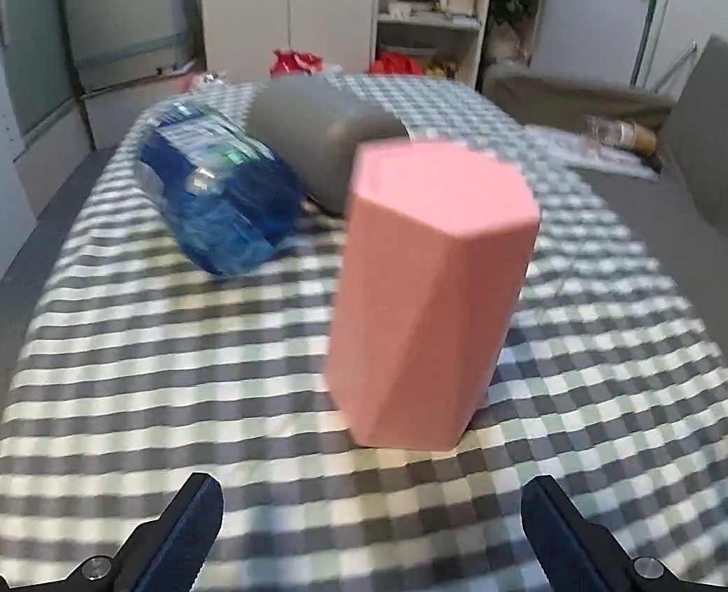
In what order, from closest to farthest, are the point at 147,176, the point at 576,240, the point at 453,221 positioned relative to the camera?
the point at 453,221 < the point at 147,176 < the point at 576,240

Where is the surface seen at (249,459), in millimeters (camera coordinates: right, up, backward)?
(-43, -60, -148)

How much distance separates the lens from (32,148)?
119.1 centimetres

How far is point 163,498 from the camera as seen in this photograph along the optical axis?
0.13 meters

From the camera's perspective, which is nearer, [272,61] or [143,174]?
[143,174]

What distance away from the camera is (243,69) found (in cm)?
164.3

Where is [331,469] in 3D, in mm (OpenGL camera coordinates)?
(-12, -63, -148)

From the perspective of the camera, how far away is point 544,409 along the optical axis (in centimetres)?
16.9

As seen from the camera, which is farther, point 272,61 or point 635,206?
point 272,61

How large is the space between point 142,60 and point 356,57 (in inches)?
35.51

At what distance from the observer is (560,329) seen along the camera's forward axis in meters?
0.20

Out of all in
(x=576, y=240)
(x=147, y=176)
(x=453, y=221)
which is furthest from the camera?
(x=576, y=240)

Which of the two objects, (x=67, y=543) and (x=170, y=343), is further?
(x=170, y=343)

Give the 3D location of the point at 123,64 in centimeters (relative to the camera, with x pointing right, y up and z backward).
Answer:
(-99.8, 102.6, -143.8)

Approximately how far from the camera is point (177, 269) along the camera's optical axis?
0.742 feet

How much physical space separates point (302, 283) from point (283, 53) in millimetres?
1479

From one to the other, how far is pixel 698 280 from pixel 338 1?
1.63 m

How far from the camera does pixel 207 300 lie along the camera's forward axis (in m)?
0.21

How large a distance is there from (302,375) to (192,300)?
76 millimetres

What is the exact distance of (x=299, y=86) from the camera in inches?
10.35

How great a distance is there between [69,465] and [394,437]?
5.36 inches

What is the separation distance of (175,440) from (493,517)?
0.410 feet

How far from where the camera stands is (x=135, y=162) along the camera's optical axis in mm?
229
